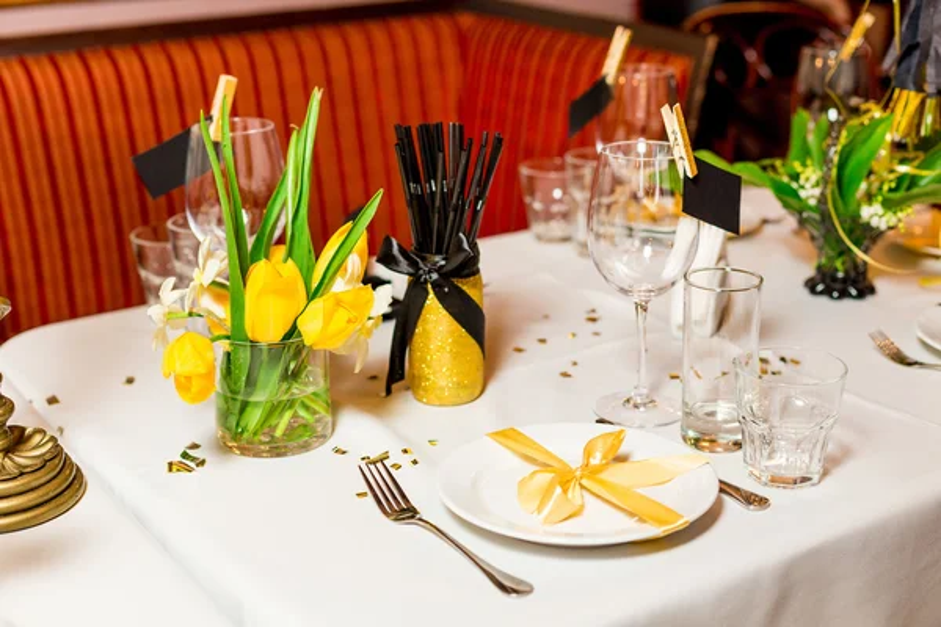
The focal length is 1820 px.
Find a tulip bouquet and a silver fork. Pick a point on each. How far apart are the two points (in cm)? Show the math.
Tulip bouquet: pixel (272, 309), depth ≈ 130.8 cm
Silver fork: pixel (413, 516), depth ≈ 125.6 cm
Gap in the image plane ≈ 17.6 cm
Depth gap = 130.8 − 125.6 = 5.2 cm
Distance = √(gap in the image plane² + depth gap²) = √(17.6² + 5.2²) = 18.4 cm
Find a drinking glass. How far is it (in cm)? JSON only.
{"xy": [639, 253], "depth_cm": 140.7}
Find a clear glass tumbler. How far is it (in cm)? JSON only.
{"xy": [715, 353], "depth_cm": 137.0}
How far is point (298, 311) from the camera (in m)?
1.326
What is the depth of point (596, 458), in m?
1.304
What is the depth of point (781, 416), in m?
1.312
